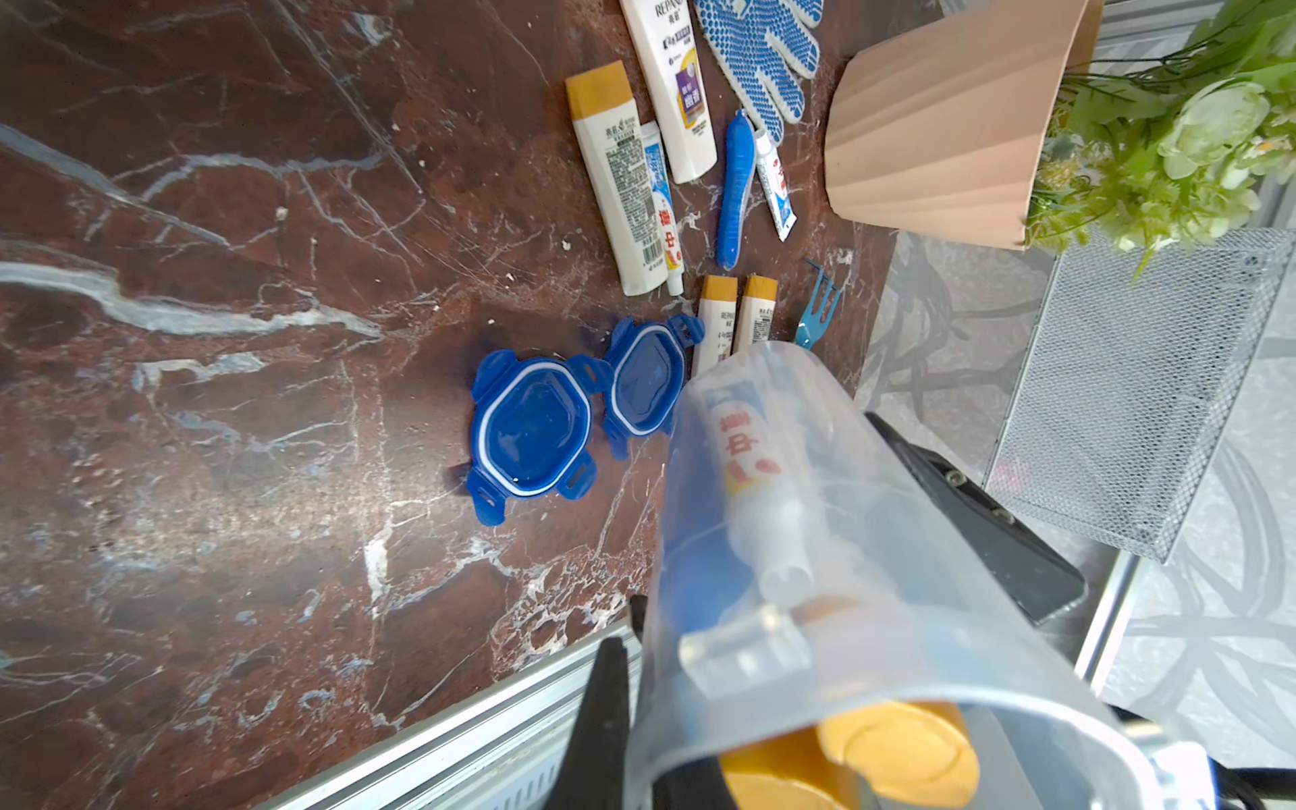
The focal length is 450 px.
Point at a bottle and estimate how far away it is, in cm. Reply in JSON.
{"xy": [605, 113], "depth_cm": 24.6}
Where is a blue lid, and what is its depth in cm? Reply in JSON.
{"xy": [645, 356], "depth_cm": 35.0}
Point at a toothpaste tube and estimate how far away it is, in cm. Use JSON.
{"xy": [767, 156], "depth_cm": 37.7}
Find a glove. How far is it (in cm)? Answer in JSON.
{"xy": [758, 35], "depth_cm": 34.6}
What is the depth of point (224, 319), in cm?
17.4
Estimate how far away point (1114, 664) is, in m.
0.625
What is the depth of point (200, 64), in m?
0.153
